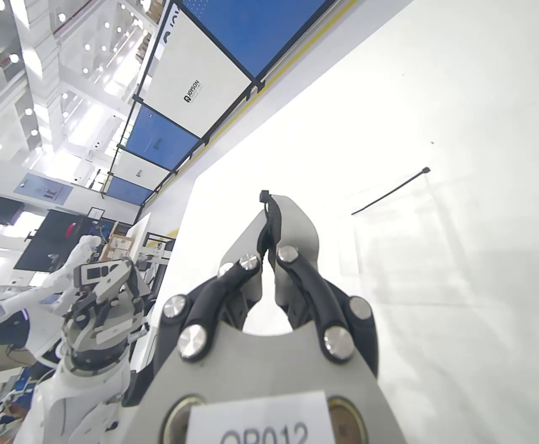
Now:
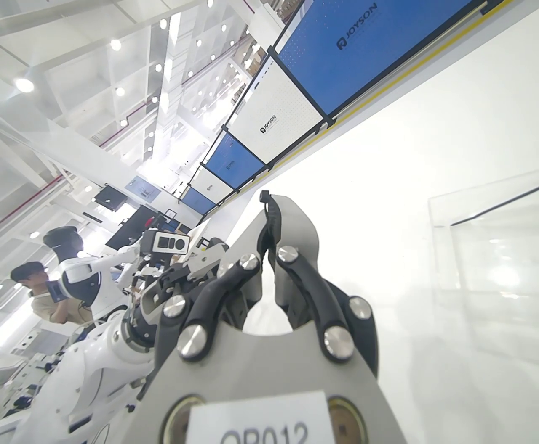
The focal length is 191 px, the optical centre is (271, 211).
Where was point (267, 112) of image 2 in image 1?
[186, 75]
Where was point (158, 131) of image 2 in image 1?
[39, 106]
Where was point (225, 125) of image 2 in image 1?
[138, 94]
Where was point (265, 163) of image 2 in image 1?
[199, 137]
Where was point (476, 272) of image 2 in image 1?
[368, 251]
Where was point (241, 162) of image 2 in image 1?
[170, 139]
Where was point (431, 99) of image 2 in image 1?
[337, 90]
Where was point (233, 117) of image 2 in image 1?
[147, 81]
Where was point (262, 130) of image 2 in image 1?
[187, 99]
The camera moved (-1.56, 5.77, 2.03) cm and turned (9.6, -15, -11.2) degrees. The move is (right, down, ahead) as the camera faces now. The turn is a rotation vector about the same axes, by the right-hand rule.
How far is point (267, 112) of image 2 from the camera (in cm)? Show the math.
Same point in image 1: (186, 75)
Lens distortion: small
Corrected for the turn = (186, 75) rotated by (-9.6, 15, 11.2) degrees = (266, 117)
Shift in y = 117 - 112 = 5 px, too small to triangulate
Estimated depth ≈ 265.1 cm
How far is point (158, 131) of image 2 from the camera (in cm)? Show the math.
Same point in image 1: (39, 106)
Lens distortion: too large to triangulate
Estimated depth ≈ 606.2 cm
